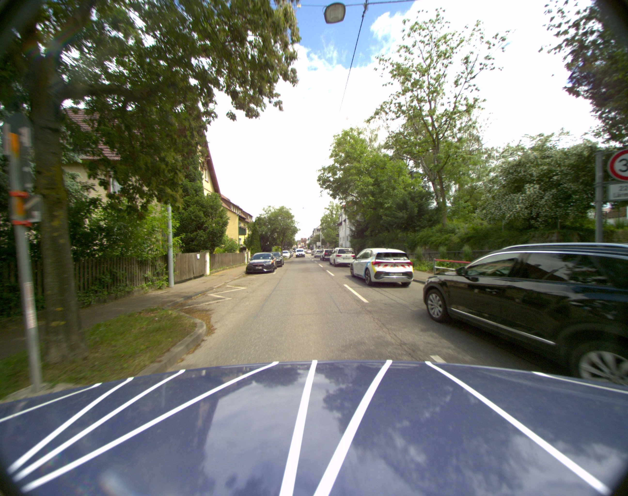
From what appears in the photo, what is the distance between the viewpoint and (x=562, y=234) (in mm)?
8967

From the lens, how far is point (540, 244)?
956 cm

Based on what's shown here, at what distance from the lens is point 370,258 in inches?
362

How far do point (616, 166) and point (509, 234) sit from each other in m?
8.12

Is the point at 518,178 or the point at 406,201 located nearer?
the point at 518,178

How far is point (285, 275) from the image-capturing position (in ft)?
45.9

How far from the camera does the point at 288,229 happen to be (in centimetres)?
3250

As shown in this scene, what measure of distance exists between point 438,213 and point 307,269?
512 inches

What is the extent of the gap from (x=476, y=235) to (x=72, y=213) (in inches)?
676

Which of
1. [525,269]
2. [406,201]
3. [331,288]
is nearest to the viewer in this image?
[525,269]

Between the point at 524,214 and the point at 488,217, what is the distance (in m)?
2.26

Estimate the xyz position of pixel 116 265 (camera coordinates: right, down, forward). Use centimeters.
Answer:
(-626, 49, 696)

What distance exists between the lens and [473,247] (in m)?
13.1

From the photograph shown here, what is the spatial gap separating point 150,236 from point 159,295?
233 centimetres

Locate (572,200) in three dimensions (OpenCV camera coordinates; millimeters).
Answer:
(10591, -2054, 9066)

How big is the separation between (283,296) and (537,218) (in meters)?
12.9

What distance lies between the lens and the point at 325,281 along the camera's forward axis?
35.7 feet

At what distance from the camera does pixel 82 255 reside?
5.74m

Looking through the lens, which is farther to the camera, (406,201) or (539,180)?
(406,201)

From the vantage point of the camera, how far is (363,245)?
3224 cm

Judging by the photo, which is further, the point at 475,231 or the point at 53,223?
the point at 475,231

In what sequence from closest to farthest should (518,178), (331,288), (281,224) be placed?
(331,288) < (518,178) < (281,224)

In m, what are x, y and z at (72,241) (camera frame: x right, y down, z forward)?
(-6.52, -0.24, 5.92)
